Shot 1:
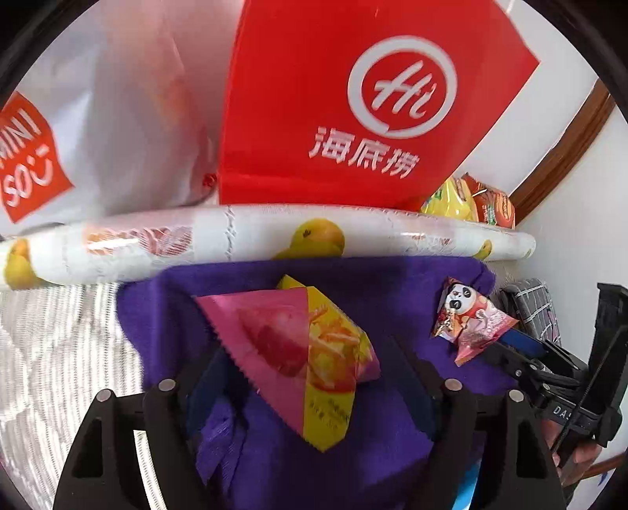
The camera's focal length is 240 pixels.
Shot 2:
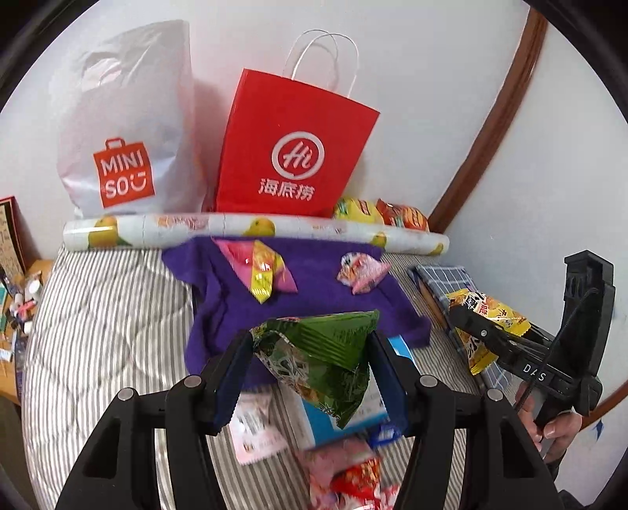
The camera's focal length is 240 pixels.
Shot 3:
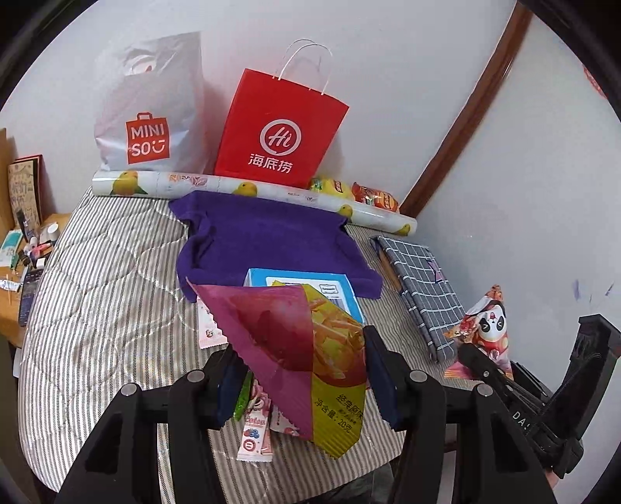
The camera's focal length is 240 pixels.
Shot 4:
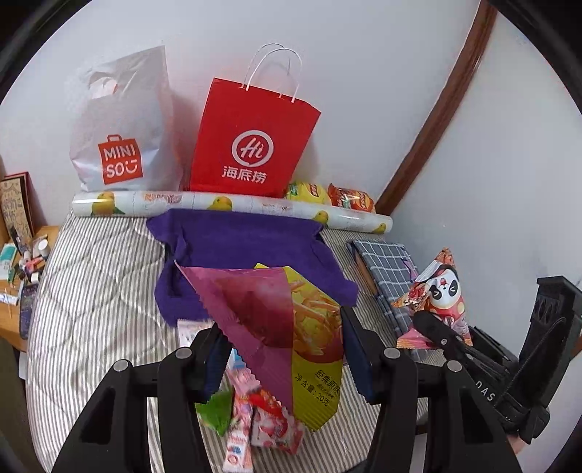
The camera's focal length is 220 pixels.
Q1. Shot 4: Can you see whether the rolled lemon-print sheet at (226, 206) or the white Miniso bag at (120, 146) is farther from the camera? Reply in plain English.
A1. Looks like the rolled lemon-print sheet.

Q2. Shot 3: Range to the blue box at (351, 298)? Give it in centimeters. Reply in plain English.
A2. Looks like 35.0 centimetres.

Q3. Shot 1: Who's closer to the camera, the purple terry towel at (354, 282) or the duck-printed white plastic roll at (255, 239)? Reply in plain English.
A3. The duck-printed white plastic roll.

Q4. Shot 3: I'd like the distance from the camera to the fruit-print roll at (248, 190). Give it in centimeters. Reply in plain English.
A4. It's about 45.2 centimetres away.

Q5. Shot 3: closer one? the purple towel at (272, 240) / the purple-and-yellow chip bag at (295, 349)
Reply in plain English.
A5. The purple-and-yellow chip bag, I think.

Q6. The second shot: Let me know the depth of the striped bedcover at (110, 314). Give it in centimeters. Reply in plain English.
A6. It's 22.5 centimetres away.

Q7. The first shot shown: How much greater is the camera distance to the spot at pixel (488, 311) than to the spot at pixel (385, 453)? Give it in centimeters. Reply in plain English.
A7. Depth difference is 3.8 centimetres.

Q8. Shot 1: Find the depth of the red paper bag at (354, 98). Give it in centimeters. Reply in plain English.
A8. About 12.7 centimetres.

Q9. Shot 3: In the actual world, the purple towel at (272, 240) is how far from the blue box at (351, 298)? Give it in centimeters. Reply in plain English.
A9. Best guess: 19.3 centimetres.

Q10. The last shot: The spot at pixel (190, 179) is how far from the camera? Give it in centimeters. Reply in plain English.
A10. Maybe 43.4 centimetres.

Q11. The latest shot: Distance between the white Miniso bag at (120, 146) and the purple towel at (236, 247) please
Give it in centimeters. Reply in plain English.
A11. ~31.1 centimetres

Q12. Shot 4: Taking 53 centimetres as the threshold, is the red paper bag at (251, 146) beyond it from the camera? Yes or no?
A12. no

